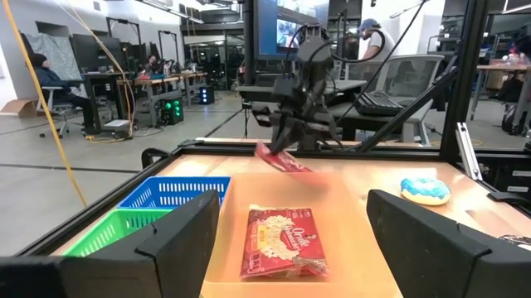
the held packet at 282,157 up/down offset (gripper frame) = 5.4 inches down.
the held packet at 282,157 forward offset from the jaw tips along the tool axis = 15.8 inches.
